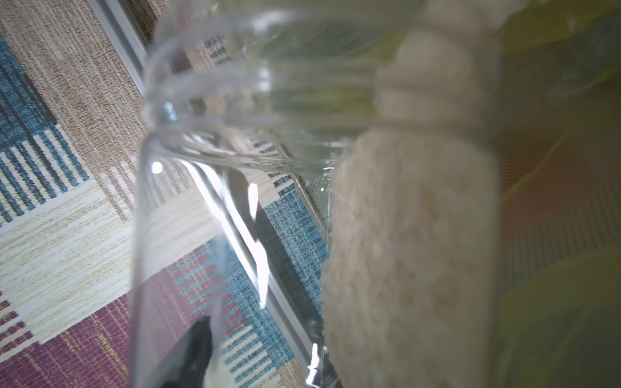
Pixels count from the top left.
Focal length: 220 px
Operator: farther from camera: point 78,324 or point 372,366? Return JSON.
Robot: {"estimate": "point 78,324"}
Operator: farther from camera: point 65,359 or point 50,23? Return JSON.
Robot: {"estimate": "point 65,359"}
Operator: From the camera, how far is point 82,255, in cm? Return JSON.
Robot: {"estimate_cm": 31}
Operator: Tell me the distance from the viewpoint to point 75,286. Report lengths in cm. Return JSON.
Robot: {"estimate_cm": 31}
